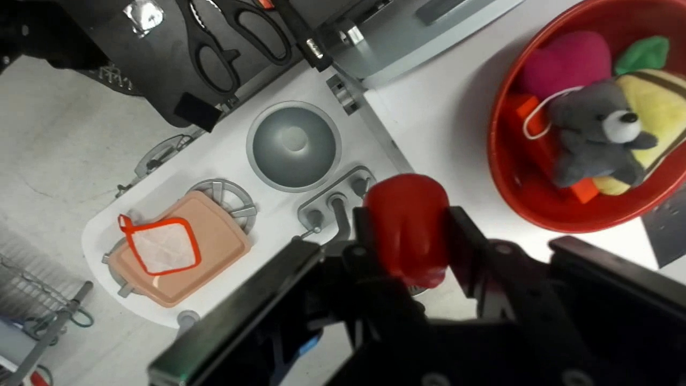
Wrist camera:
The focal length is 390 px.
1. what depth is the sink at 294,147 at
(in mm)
694 millimeters
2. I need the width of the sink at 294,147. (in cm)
16.1 centimeters
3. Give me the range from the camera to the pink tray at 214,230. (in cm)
69.9 centimeters
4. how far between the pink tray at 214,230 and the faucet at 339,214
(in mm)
228 millimeters
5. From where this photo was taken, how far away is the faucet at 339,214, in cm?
66.0 centimeters
